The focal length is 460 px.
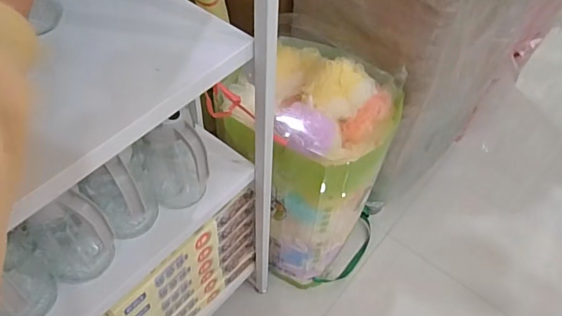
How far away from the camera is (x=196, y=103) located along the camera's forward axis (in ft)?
2.501

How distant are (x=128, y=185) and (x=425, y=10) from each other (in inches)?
21.23

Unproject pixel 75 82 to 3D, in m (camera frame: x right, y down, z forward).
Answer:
(-0.214, -0.079, 0.476)

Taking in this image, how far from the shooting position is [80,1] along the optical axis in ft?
1.856

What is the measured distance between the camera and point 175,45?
53.0 centimetres

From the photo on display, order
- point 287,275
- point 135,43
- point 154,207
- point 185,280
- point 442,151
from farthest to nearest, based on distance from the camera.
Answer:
point 442,151 → point 287,275 → point 185,280 → point 154,207 → point 135,43

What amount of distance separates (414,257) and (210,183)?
0.628 m

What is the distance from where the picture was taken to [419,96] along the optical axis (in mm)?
868

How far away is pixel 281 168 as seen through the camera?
0.798m

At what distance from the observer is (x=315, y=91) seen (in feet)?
2.630

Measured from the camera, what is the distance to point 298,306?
3.422ft

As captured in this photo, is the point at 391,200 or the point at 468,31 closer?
the point at 468,31

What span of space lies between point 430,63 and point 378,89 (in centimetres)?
10.1

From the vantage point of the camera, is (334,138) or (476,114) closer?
(334,138)

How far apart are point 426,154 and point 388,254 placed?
0.858ft

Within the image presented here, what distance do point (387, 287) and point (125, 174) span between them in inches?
29.14

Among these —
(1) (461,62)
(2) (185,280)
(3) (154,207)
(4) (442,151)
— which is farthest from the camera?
(4) (442,151)

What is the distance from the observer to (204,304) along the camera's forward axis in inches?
35.21

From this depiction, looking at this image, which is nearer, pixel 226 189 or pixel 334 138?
pixel 226 189

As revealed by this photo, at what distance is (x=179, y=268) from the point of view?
0.729 meters

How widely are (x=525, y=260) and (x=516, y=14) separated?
635mm

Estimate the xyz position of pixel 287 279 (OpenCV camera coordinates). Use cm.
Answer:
(1.5, 27.9, 105.5)

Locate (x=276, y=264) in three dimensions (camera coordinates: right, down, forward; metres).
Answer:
(-0.010, 0.244, 1.049)
